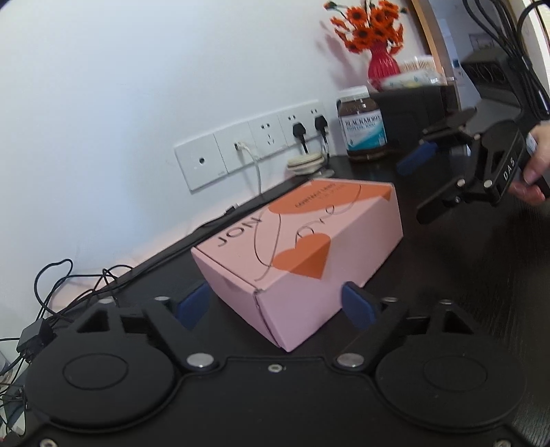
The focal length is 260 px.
the spot at (x=262, y=330) camera range = 179 mm
the spot at (x=103, y=159)-to-spot at (x=184, y=206) depth gap = 103 mm
proximity winner the spot at (x=214, y=254) vs the spot at (x=185, y=200) = the spot at (x=214, y=254)
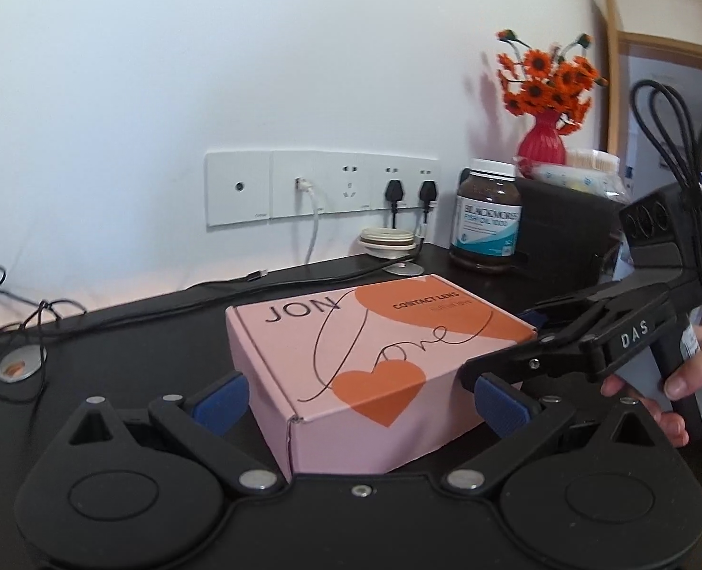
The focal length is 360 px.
the spot at (x=413, y=257) camera range = 530 mm
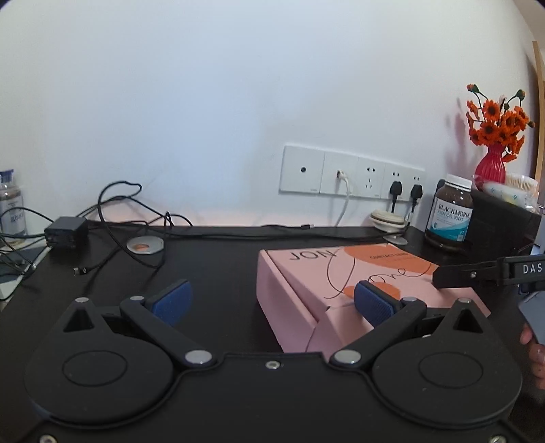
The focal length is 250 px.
the spot at (x=398, y=114) camera range = 527 mm
